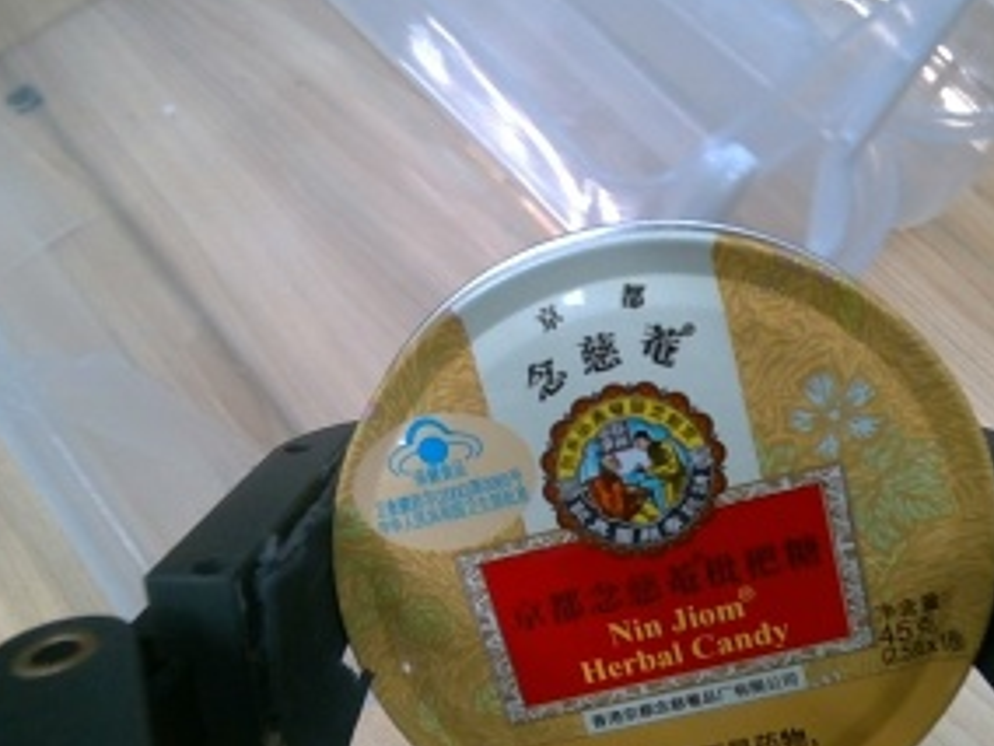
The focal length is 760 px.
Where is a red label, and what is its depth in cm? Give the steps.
Position in the image: (614, 621)
Endpoints: (505, 638), (835, 560)
Size in pixels = √((835 - 505)² + (638 - 560)²) = 339 px
Actual size ≈ 3.1 cm
Depth = focal length · actual size / size in pixels = 760 · 3.1 / 339 = 6.9 cm
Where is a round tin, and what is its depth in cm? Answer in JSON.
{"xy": [666, 523], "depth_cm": 6.7}
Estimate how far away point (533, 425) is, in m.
0.066
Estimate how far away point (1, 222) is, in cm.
28.3
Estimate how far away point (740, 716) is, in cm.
7.2
